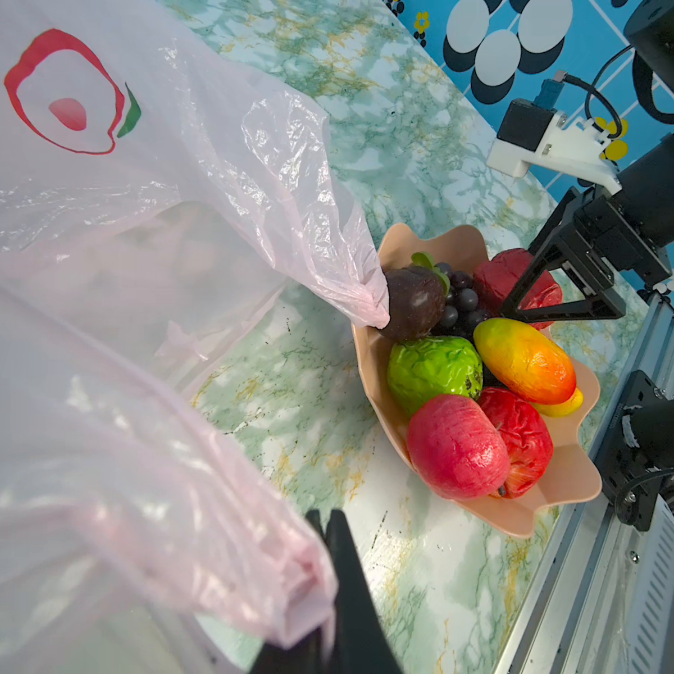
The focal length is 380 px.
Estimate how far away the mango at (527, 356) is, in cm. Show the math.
Real span ~ 4.5 cm
Opposite edges: (506, 385), (544, 335)
Apparent span = sqrt((544 - 506)**2 + (385 - 335)**2) = 63 px
Depth = focal length * real span / apparent span = 380 * 4.5 / 63 = 27.1 cm
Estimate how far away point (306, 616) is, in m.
0.06
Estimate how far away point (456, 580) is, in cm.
28.7
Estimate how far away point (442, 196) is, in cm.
50.2
